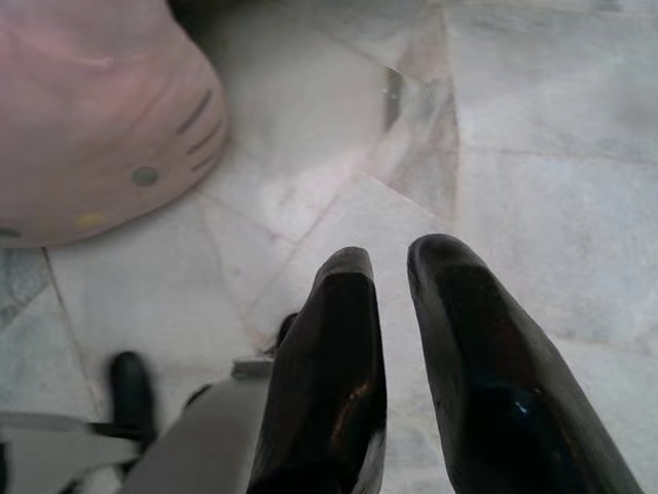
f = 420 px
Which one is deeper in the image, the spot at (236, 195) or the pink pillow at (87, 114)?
spot at (236, 195)
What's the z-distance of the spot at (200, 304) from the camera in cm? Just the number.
63.0
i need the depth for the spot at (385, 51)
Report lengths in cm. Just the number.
65.7
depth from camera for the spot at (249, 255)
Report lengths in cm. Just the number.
63.5
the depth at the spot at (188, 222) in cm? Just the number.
63.8
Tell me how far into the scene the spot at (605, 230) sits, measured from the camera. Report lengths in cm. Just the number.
62.2
